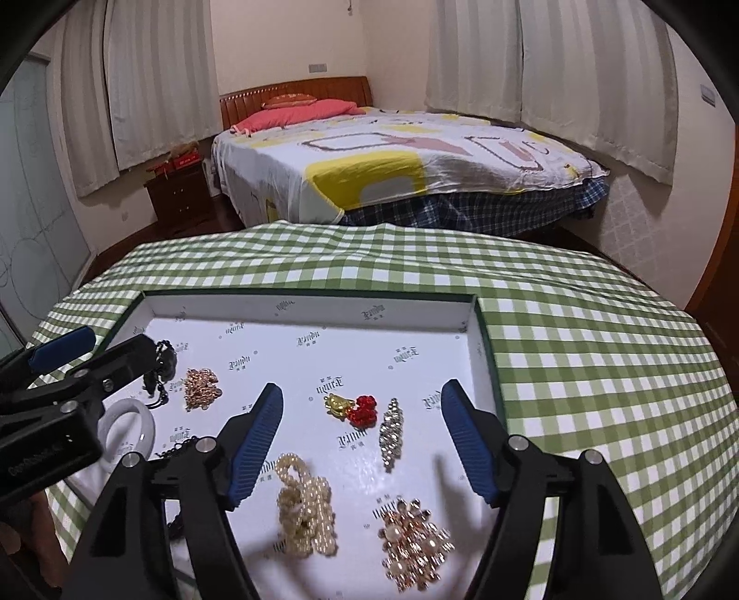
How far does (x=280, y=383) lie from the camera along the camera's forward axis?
0.192 m

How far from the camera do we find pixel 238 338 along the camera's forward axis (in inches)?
8.89

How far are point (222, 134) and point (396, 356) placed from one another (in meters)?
2.218

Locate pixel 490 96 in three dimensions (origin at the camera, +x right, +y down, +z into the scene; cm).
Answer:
(74.8, -125.9, 112.0)

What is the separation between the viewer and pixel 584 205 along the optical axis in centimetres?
83.8

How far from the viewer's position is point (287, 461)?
140 millimetres

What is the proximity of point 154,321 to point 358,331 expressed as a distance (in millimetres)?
227

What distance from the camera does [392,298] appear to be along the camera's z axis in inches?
8.13

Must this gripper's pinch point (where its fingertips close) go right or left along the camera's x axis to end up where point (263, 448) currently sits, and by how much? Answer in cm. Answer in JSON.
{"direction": "left", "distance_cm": 3.6}

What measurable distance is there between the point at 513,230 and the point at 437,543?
0.821 meters

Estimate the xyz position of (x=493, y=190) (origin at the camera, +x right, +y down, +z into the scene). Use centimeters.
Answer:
(31.2, -29.5, 56.4)

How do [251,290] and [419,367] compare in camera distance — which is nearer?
[419,367]

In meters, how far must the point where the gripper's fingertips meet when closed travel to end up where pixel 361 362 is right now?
0.072

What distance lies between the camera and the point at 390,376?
19.1 cm

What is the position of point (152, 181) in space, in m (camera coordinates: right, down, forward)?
(-1.430, -0.929, 1.388)

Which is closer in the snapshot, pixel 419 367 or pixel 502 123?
pixel 419 367

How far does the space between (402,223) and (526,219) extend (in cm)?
49.1

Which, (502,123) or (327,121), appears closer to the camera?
(502,123)

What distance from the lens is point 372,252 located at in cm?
34.5

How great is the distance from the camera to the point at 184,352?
218 millimetres

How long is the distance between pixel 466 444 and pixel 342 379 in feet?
0.379

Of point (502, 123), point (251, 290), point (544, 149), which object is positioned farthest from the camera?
point (502, 123)

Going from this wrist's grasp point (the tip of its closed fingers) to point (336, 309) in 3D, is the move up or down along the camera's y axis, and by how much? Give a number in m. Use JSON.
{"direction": "up", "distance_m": 0.042}

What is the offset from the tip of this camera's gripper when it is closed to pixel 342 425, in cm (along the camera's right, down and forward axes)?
(-1.2, 3.1, 3.7)

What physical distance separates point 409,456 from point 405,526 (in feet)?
0.150

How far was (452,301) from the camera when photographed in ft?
0.658

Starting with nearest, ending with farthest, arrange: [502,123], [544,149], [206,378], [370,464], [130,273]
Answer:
1. [370,464]
2. [206,378]
3. [130,273]
4. [544,149]
5. [502,123]
